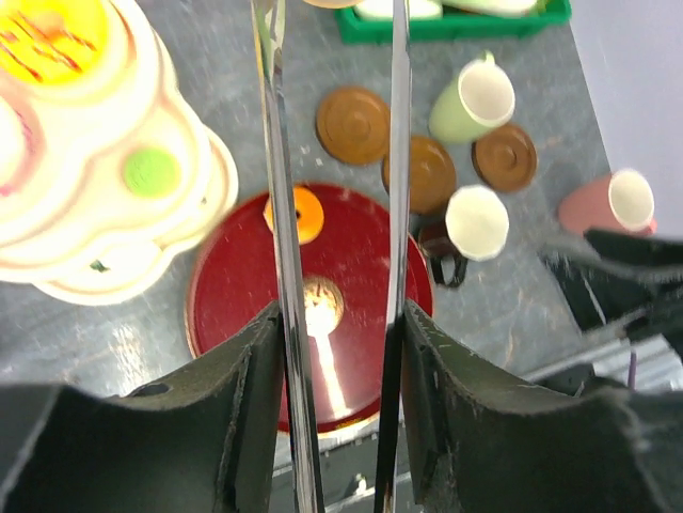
To be in line with the green round sweet seen at (151, 170), the fingertips should slide 164 mm left.
Compared with the jaws, the red plate seen at (233, 285) is off to the left.
Laterally, the pale green mug seen at (461, 107) lies away from the gripper tips by 142 mm right.
